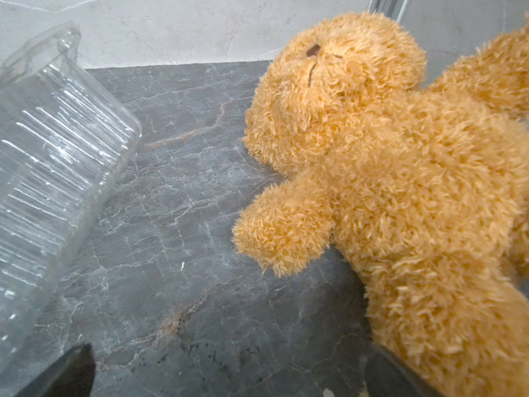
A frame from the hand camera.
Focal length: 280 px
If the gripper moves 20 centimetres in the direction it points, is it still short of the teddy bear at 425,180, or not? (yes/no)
no

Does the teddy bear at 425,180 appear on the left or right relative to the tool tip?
right

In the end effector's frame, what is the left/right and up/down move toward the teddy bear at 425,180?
9.6 centimetres right; 3.1 centimetres up

